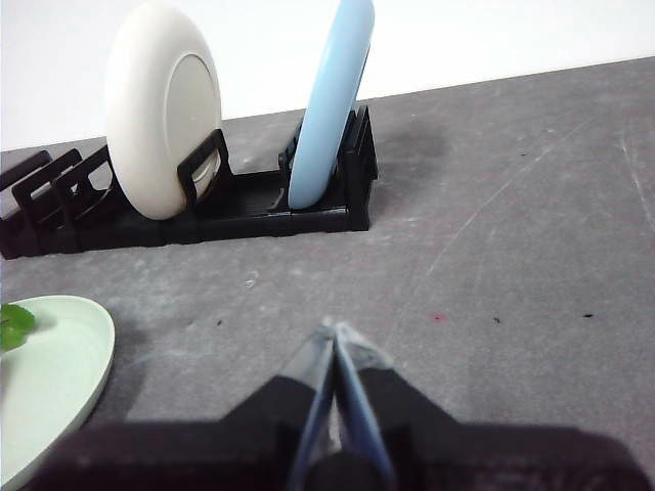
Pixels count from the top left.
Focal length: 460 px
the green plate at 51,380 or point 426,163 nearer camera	The green plate at 51,380.
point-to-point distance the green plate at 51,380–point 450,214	0.33 m.
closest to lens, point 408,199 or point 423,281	Point 423,281.
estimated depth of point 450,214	0.41 m.
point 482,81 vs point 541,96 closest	Point 541,96.
